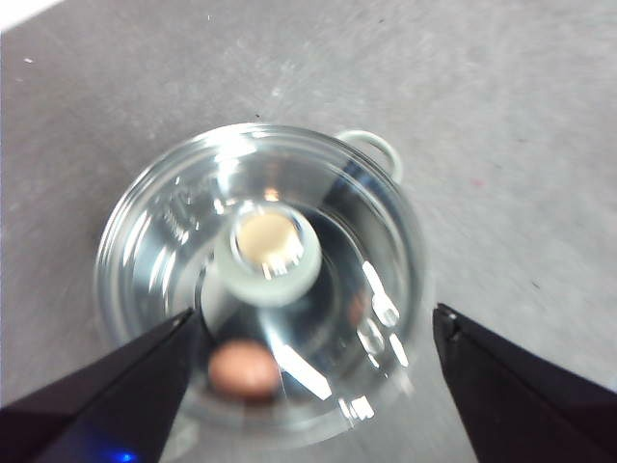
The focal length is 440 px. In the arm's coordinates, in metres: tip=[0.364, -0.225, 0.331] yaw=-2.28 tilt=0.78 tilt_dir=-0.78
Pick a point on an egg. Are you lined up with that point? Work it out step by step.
Egg: at (241, 370)
Where the gripper would land if it went straight down: (296, 393)
Offset right in the image ≈ -0.044 m
Offset up in the image ≈ 0.010 m
Image right, in the arm's axes = (cos(yaw), sin(yaw)) = (cos(-2.28), sin(-2.28)) = (-0.651, -0.759)
Image up, in the arm's axes = (-sin(yaw), cos(yaw)) = (0.759, -0.651)
Move = offset right * image right + offset up * image up = -0.044 * (-0.651, -0.759) + 0.010 * (0.759, -0.651) = (0.036, 0.027) m
Target = tip + move = (0.364, -0.225) + (0.036, 0.027) = (0.400, -0.198) m
Length of the move = sqrt(0.036^2 + 0.027^2) = 0.045 m
Lined up (within 0.02 m)? 0.045 >= 0.02, so no
